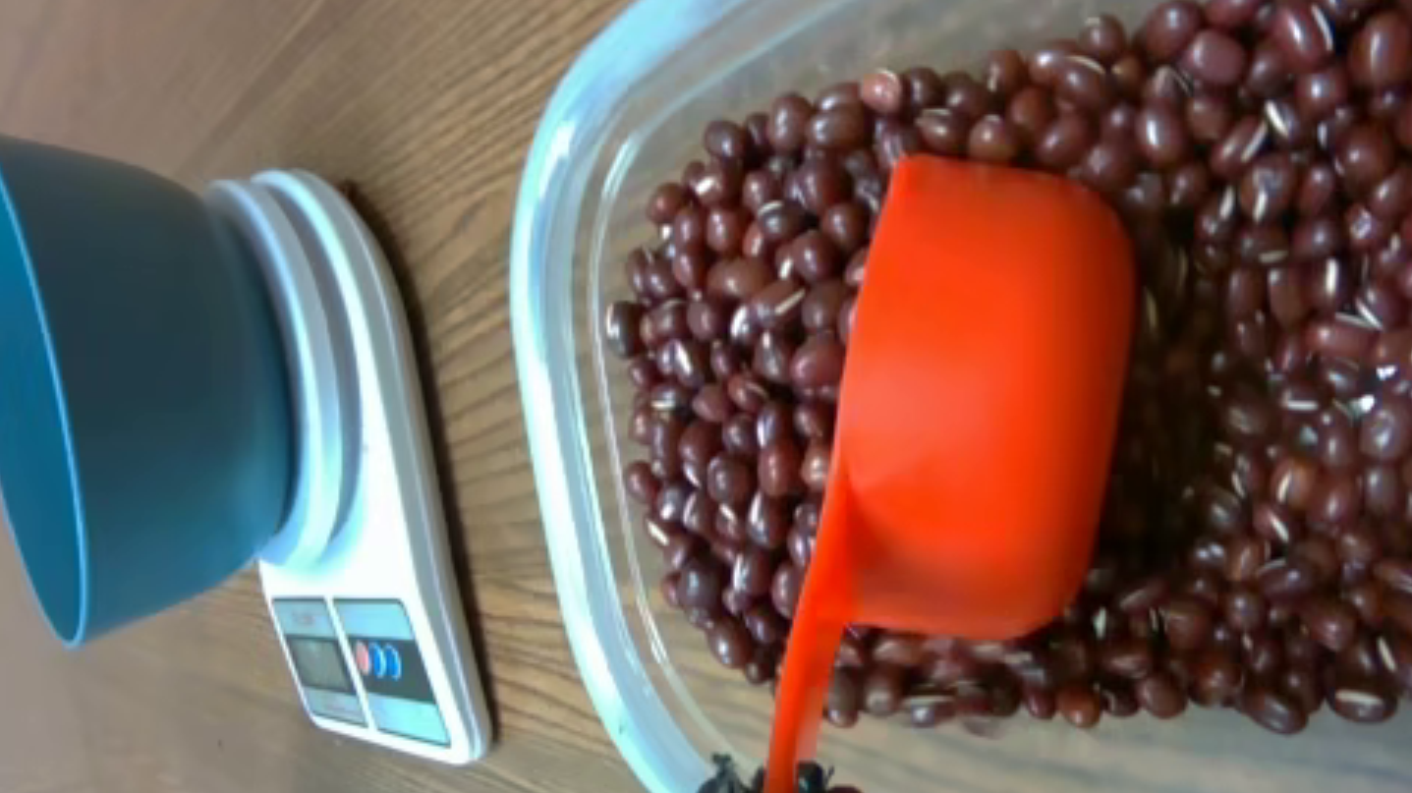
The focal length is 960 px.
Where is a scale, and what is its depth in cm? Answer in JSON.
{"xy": [355, 561], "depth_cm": 34.2}
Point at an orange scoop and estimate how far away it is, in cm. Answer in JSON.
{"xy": [988, 340], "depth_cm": 10.5}
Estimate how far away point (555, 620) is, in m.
0.297
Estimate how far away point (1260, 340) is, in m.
0.122
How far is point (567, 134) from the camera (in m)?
0.132
